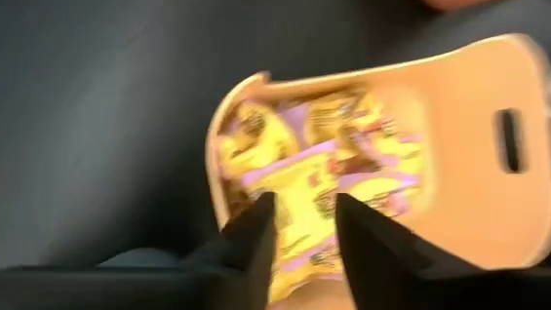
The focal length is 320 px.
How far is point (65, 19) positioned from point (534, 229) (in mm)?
403

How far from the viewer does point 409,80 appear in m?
0.30

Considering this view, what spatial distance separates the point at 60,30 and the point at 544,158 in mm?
397

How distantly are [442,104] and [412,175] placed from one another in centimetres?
7.6

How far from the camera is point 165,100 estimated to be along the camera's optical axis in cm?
26.9

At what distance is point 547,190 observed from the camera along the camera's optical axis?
0.25 meters

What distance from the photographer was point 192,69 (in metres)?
0.28

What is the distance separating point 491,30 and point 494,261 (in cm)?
29.4

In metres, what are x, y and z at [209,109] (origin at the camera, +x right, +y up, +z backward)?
(-0.059, 0.040, -0.282)

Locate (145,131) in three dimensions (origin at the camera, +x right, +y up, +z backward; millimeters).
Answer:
(-110, 20, -266)

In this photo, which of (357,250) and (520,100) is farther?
(520,100)

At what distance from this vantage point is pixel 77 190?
0.25 meters

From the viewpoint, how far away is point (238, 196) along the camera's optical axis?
0.23 m

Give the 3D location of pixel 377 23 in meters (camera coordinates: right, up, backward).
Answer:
(0.109, 0.140, -0.335)

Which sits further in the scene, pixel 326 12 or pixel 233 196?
pixel 326 12

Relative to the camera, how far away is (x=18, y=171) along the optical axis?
23.8cm

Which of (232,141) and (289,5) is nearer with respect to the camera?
(232,141)

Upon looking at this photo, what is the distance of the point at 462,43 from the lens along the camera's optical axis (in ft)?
1.23

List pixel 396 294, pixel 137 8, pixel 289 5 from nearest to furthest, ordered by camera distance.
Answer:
1. pixel 396 294
2. pixel 137 8
3. pixel 289 5

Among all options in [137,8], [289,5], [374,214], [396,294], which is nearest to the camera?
[396,294]

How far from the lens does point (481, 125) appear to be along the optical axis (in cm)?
28.7

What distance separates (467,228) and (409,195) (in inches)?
2.23

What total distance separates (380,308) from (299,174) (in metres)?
0.17
